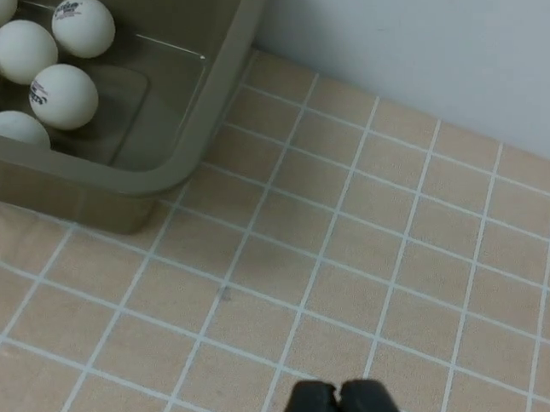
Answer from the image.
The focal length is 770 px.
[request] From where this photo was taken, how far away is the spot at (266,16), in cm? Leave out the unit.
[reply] 55.6
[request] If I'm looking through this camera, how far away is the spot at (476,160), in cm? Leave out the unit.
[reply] 54.6
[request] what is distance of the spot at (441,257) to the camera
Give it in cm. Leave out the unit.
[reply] 49.1
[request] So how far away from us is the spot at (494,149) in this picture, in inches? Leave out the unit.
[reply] 21.9
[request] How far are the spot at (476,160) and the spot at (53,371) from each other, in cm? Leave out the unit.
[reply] 31.7
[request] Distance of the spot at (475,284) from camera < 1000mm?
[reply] yes
